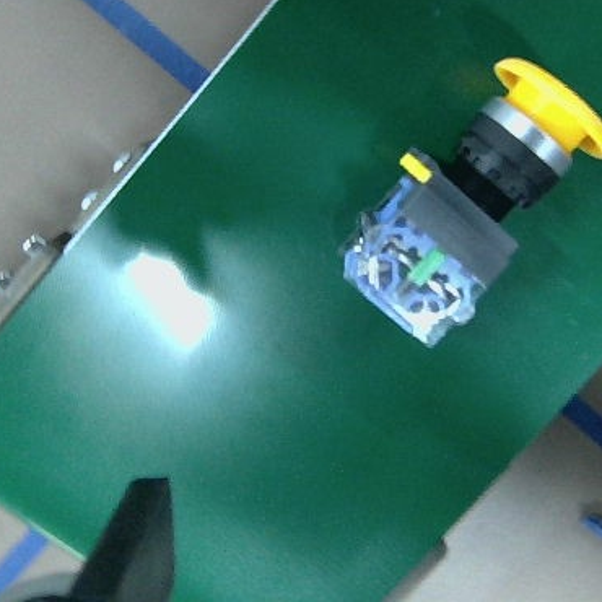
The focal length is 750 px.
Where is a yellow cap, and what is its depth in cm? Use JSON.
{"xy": [536, 93], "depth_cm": 20.6}
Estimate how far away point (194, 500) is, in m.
0.235
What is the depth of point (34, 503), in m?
0.231
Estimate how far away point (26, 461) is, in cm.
22.8
